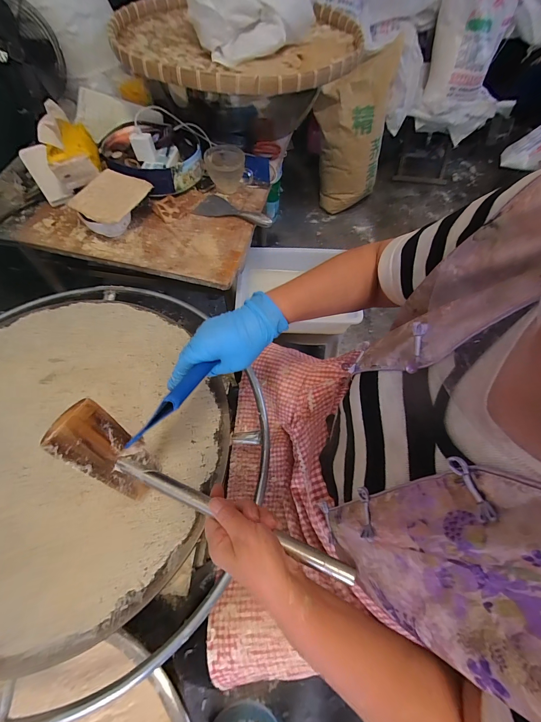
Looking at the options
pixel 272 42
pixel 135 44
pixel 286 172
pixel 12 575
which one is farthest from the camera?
pixel 286 172

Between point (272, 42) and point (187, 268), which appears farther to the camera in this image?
point (272, 42)

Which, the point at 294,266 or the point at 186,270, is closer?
the point at 186,270

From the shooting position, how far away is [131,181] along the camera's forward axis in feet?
2.41

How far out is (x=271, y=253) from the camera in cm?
91.5

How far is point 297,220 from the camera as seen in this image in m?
1.66

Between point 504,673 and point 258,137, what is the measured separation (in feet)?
3.93

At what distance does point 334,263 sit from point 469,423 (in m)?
0.28

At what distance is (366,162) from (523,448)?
1.64 metres

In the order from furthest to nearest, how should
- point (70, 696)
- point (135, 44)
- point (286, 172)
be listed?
point (286, 172) > point (135, 44) > point (70, 696)

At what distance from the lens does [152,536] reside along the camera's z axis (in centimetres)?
43.7

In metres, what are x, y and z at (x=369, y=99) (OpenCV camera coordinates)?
(0.429, -1.139, 1.277)

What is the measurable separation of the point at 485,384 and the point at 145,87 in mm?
1287

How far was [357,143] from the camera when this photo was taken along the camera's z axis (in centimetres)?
132.6

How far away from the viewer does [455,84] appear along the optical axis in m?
1.30

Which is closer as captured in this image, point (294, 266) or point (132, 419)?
point (132, 419)

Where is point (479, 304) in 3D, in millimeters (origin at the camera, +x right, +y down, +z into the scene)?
(159, -43, 224)

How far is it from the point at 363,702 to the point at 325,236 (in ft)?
5.41

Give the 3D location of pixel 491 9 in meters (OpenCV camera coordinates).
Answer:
(0.867, -1.375, 1.149)

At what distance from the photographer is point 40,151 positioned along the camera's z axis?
706mm

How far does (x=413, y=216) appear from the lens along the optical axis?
1652mm

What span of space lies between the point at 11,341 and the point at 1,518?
12.89 inches

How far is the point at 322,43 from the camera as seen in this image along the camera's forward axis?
859 mm
